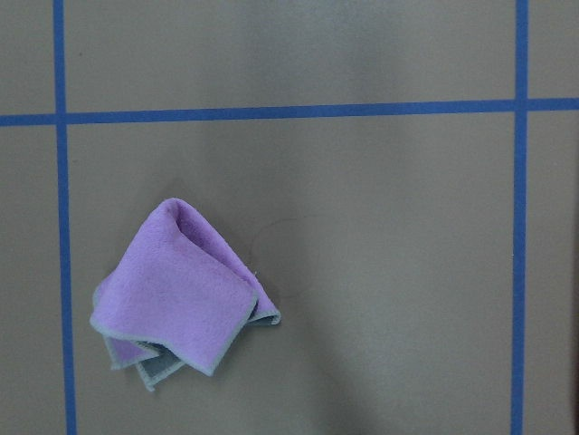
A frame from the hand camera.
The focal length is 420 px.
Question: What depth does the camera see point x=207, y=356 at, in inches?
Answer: 13.3 in

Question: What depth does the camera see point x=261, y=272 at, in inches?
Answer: 14.7 in

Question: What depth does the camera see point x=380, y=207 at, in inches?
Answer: 14.2 in

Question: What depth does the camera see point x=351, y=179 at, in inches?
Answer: 14.2 in

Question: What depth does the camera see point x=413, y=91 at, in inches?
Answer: 13.9 in

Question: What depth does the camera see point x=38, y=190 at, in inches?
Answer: 15.2 in

